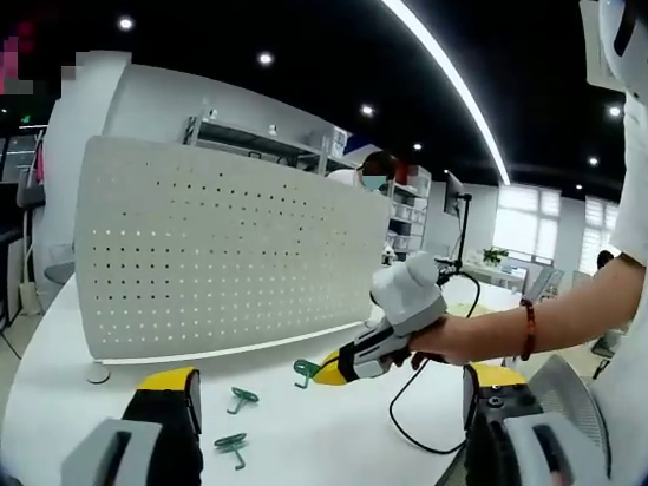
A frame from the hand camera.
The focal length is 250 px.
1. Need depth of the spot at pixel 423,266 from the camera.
0.23 meters
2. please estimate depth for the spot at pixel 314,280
0.55 meters
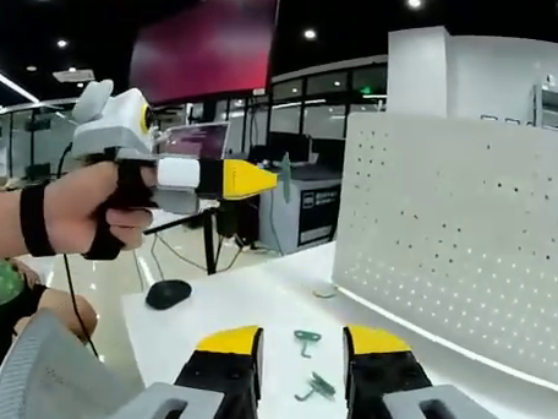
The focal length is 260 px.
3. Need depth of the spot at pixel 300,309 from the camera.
0.47 meters
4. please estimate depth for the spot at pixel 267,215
2.67 meters
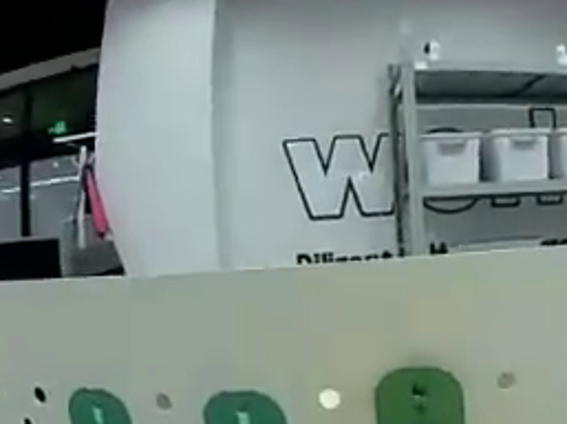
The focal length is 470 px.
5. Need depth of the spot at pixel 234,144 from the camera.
2.64 meters
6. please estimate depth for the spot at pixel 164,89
2.42 meters
